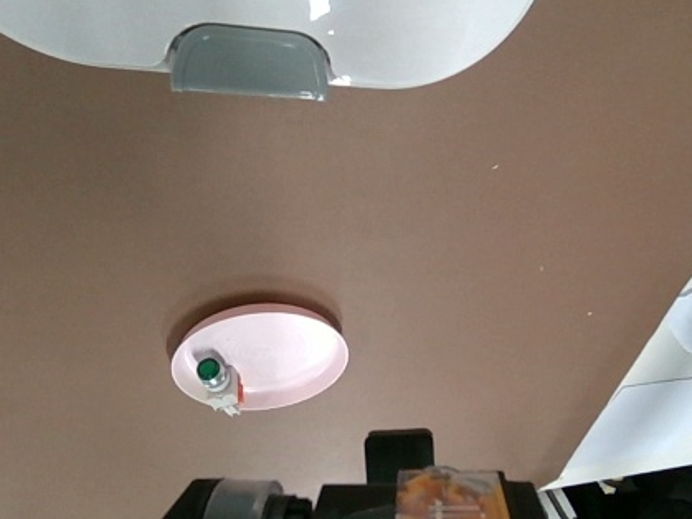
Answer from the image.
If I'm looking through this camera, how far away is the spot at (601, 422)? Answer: It's roughly 99.5 cm from the lens.
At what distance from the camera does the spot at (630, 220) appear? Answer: Roughly 62.2 cm from the viewpoint.
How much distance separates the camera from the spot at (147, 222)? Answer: Somewhere near 53.3 cm.
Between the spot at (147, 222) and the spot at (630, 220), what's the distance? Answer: Close to 45.3 cm.
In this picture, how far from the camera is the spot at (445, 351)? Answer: 75.0 cm, roughly.
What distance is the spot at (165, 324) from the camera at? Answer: Somewhere near 63.4 cm.
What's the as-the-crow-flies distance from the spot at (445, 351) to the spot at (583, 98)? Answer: Looks like 35.2 cm.
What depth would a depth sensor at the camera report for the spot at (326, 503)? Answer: 13.2 cm, roughly.
